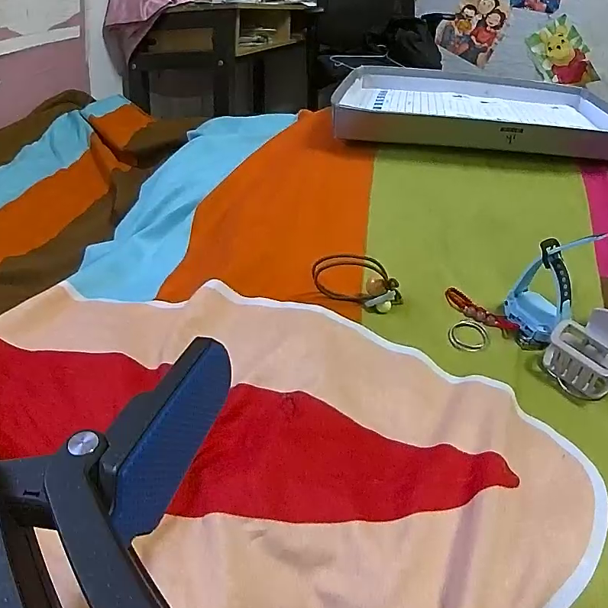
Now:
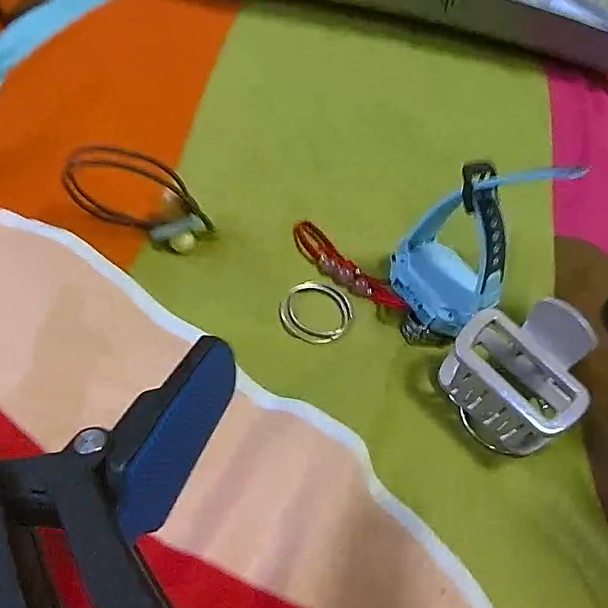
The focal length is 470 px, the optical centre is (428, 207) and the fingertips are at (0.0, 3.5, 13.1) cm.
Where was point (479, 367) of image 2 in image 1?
[565, 347]
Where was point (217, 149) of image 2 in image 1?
[385, 251]
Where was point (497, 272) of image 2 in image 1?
[567, 300]
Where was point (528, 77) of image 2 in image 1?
[569, 176]
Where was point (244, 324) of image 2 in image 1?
[430, 346]
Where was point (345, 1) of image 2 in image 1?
[442, 144]
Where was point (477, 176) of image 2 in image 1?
[548, 247]
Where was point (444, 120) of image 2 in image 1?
[520, 214]
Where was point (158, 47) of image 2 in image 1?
[325, 189]
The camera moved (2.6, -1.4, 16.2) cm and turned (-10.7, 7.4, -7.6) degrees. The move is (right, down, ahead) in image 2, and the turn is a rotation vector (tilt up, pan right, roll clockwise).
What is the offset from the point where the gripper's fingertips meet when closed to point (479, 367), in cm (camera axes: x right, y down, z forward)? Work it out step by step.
Same point in image 1: (565, 347)
Lens distortion: too large to triangulate
Depth ~ 17.4 cm
Right of the camera ~ 2.0 cm
Down from the camera ~ 6.2 cm
From the fingertips = (right, down, depth) - fingertips = (2.0, 6.2, 17.4) - (0.0, 3.5, 13.1) = (2.0, 2.7, 4.3) cm
If I closed now, would that point be between the fingertips? no
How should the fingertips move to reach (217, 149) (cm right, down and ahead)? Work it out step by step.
Same point in image 1: (385, 251)
Lens distortion: too large to triangulate
Depth ~ 23.3 cm
Right of the camera ~ -11.3 cm
Down from the camera ~ -3.1 cm
From the fingertips = (right, down, depth) - fingertips = (-11.3, -3.1, 23.3) - (0.0, 3.5, 13.1) = (-11.3, -6.6, 10.2) cm
If I closed now, would that point be between the fingertips? no
